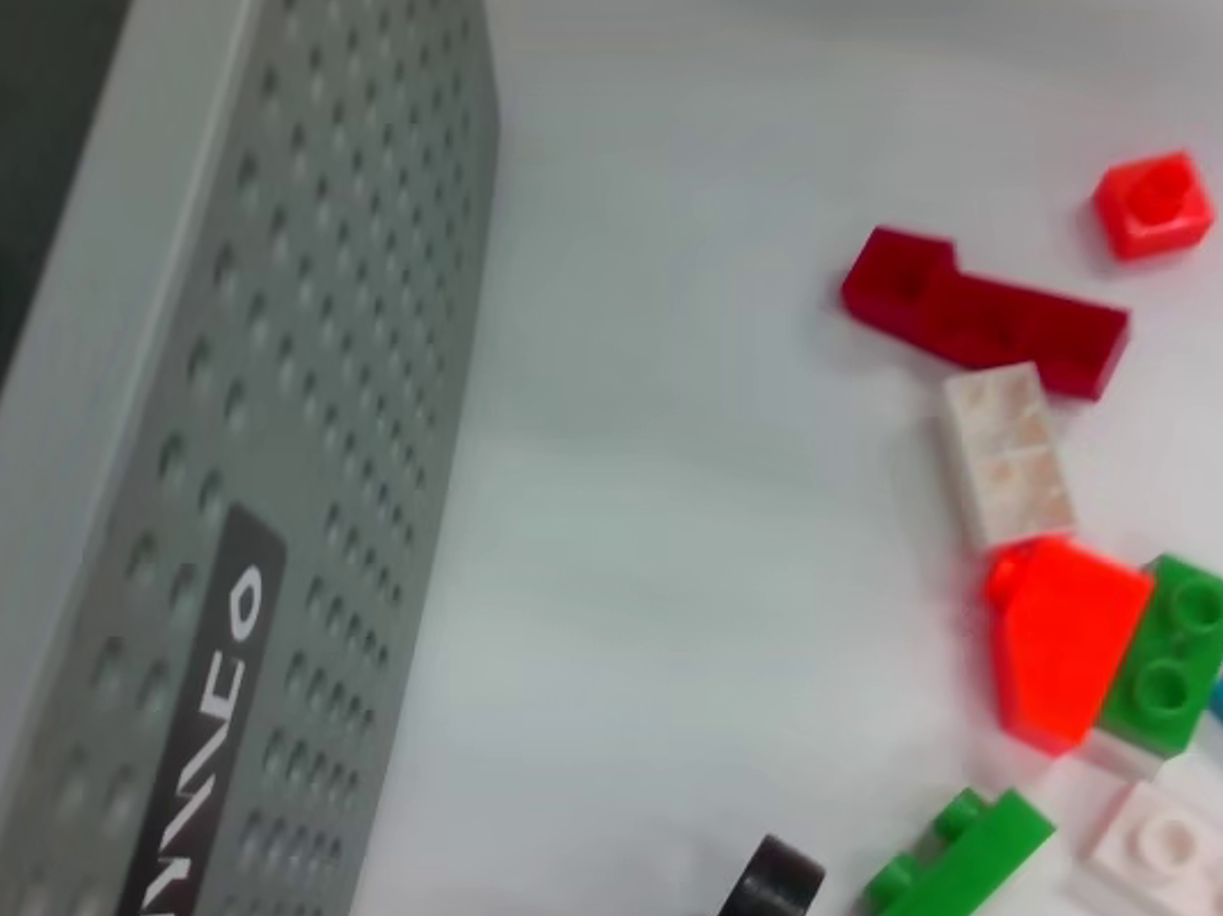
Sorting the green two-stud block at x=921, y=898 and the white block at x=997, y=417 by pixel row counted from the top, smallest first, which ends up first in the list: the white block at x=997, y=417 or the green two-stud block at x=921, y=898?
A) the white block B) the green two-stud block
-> A)
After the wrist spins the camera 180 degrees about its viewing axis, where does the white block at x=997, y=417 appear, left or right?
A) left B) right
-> A)
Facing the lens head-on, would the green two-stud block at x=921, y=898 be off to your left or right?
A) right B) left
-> B)
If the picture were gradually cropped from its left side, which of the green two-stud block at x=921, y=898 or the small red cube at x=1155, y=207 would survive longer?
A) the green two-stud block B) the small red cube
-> B)
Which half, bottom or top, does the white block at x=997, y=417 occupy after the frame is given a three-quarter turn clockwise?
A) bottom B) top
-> B)
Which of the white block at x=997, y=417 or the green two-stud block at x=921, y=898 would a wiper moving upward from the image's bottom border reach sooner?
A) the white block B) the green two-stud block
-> B)
